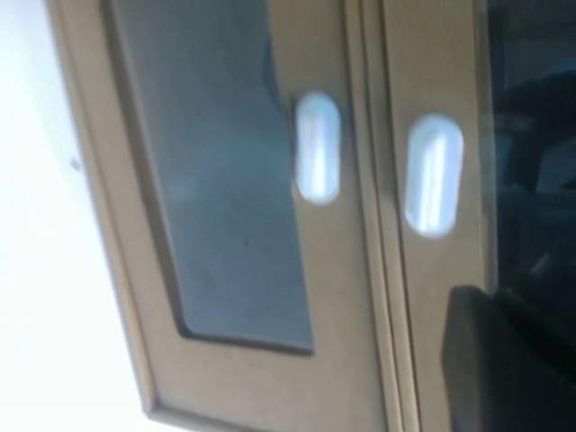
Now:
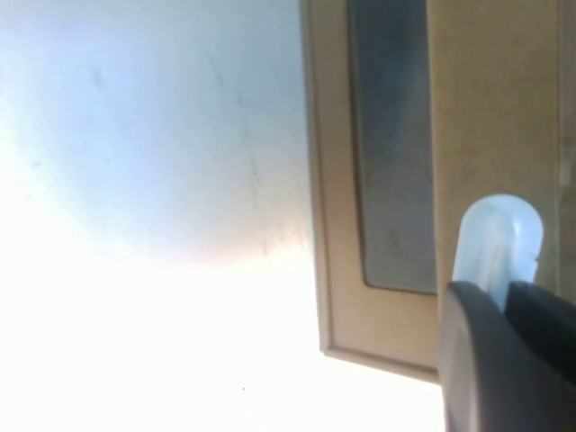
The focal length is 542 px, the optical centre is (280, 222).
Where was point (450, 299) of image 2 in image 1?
on the gripper
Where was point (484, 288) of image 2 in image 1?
moved
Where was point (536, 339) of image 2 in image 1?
on the gripper
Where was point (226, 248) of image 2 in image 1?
out of view
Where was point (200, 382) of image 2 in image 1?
out of view
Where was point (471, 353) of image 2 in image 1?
on the gripper
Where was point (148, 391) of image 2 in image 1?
out of view
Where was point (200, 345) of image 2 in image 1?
out of view
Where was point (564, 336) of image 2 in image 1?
on the gripper
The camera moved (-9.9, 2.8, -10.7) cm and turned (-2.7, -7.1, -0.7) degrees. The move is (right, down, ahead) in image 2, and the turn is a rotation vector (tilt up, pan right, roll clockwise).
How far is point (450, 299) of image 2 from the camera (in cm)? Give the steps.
In image 1: it moves with the camera, so can't triangulate
Depth: about 10.8 cm
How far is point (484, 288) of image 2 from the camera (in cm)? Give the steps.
In image 1: it moved, so can't triangulate
Depth: about 11.2 cm
